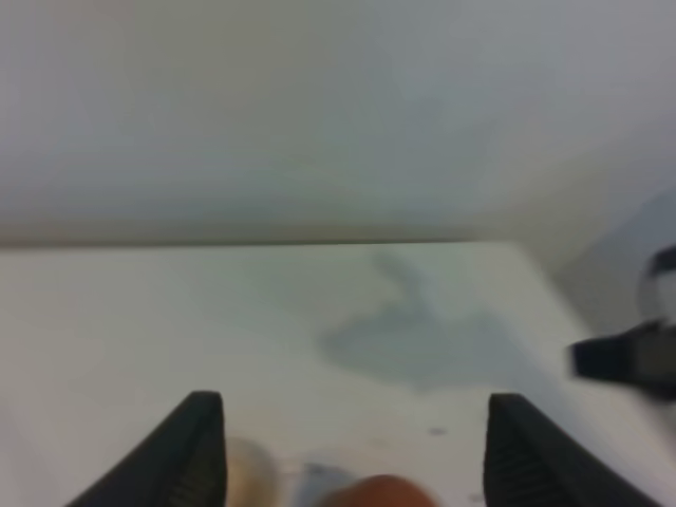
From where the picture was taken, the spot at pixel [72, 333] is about 31.1 centimeters away.
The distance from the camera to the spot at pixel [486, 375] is 47.9 centimeters.
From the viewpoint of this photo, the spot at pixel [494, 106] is 53.4 centimeters away.
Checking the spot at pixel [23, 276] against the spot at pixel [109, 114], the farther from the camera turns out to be the spot at pixel [109, 114].
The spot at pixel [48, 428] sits 28.1 centimeters from the camera.
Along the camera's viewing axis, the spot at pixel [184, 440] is 9.8 centimeters out.
